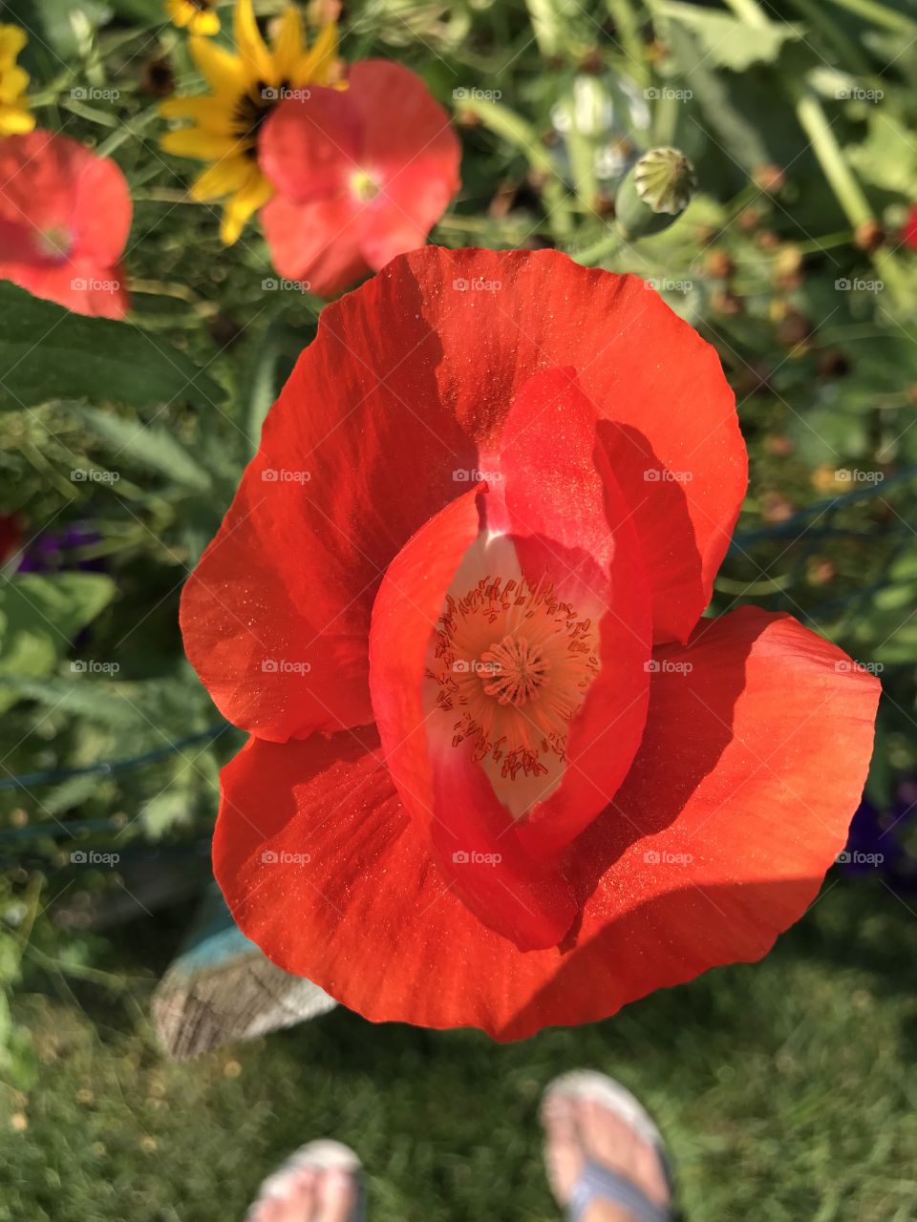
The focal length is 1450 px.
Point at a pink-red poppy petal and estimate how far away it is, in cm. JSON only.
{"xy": [437, 440], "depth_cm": 15.8}
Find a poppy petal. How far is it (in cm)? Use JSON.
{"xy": [625, 873], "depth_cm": 15.6}
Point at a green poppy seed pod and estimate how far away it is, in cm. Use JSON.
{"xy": [654, 192], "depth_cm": 18.4}
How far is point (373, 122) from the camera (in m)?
0.209
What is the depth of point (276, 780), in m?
0.152
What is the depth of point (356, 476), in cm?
15.3
